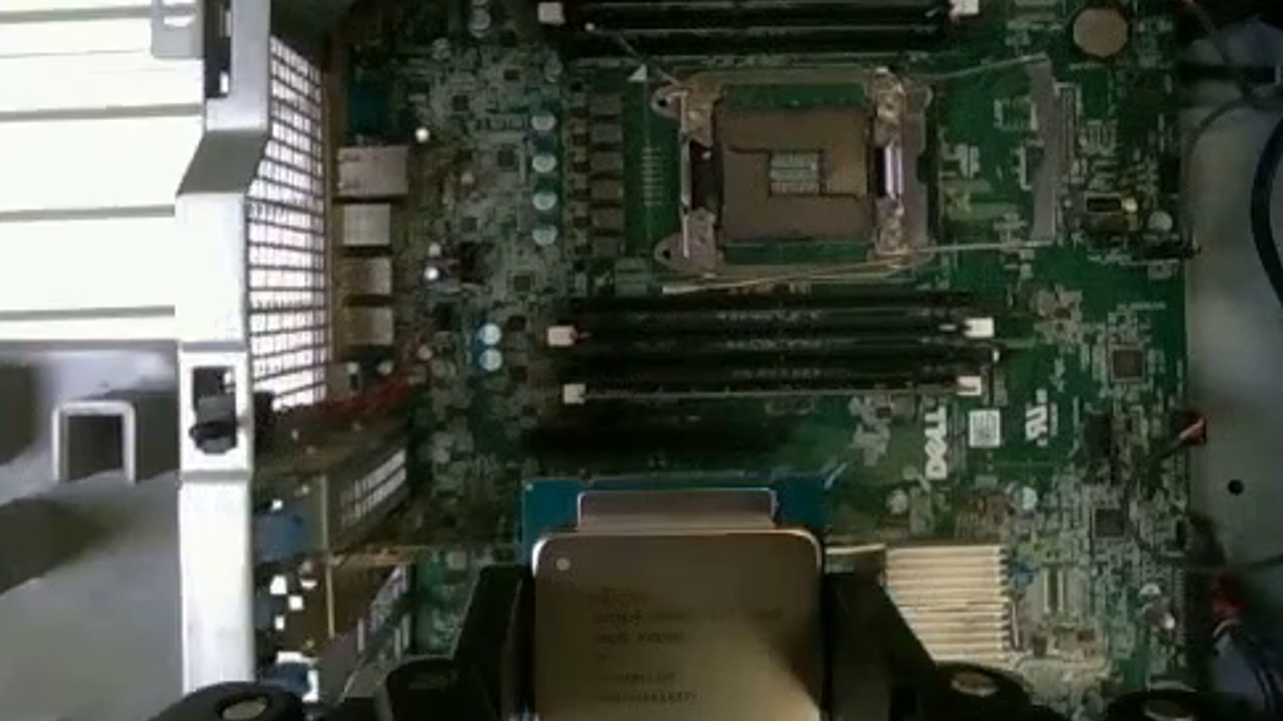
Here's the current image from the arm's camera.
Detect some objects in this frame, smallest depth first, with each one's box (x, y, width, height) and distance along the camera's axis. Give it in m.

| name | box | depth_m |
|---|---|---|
| silver heat sink | [883, 543, 132, 122] | 0.372 |
| silver CPU socket | [652, 69, 278, 207] | 0.383 |

